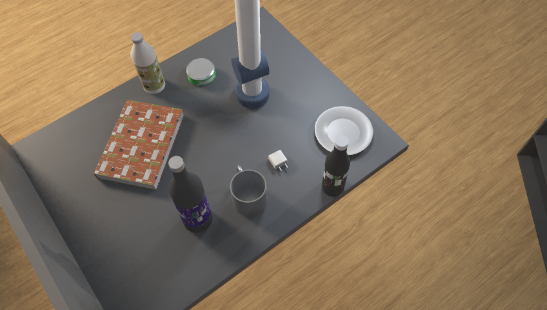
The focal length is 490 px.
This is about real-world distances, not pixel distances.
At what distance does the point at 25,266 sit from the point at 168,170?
3.556 ft

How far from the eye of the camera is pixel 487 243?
2.040 meters

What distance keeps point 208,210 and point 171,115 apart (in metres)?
0.341

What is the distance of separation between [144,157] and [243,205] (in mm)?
323

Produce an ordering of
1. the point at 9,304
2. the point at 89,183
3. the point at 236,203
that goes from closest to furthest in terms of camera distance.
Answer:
the point at 236,203
the point at 89,183
the point at 9,304

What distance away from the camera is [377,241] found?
205.4 centimetres

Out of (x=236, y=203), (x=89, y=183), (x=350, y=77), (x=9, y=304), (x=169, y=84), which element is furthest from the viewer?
(x=350, y=77)

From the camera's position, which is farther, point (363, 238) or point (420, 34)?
point (420, 34)

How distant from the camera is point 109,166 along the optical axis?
1319 millimetres

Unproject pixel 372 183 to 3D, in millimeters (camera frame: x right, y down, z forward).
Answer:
(439, 127, 2186)

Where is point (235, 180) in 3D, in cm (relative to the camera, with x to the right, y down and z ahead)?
(-9.6, 6.5, 125.0)

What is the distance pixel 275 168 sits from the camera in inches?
52.65

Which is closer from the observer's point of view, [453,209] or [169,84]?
[169,84]

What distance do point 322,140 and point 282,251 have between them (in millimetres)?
807

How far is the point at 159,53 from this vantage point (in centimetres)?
258.6

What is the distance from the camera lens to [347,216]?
83.14 inches

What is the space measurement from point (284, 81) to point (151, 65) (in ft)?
1.278

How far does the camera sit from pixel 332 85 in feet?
4.851

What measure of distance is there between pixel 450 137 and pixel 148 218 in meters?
1.558

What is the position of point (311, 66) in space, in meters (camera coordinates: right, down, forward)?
(0.116, -0.271, 1.516)

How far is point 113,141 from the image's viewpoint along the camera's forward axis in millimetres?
1359

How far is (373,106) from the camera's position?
2395 millimetres
